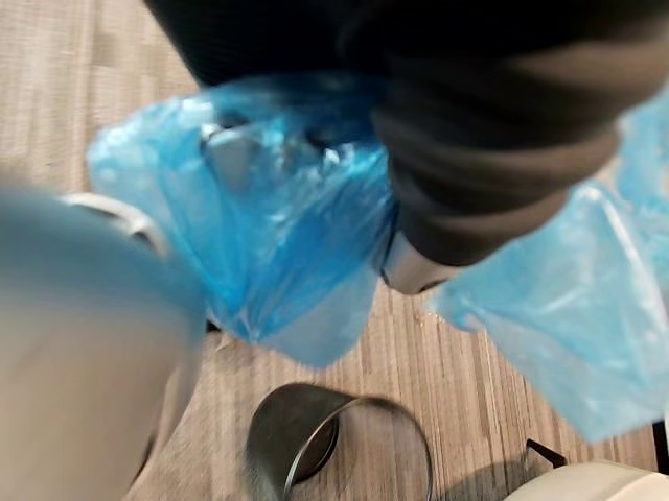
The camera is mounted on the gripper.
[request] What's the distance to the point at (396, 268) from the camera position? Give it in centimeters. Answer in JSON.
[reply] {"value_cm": 9.2}
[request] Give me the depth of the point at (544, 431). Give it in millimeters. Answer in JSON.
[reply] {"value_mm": 999}
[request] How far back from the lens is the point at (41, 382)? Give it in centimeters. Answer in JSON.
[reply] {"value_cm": 11.0}
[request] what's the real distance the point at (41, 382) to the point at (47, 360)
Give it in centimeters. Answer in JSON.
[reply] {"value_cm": 0.9}
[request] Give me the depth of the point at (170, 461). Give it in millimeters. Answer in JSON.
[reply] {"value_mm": 503}
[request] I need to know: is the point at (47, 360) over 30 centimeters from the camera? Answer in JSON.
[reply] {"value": false}
